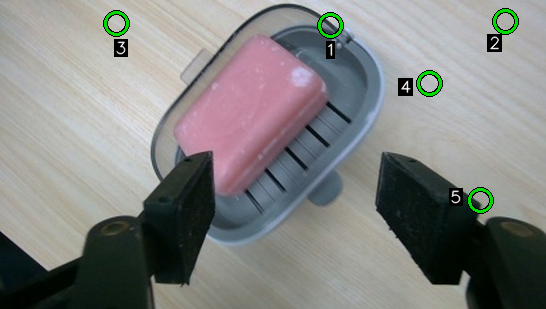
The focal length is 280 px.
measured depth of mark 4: 18.3 cm.
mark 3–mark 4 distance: 22.5 cm.
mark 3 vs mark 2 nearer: Mark 2.
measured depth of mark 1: 18.4 cm.
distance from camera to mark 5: 18.3 cm.
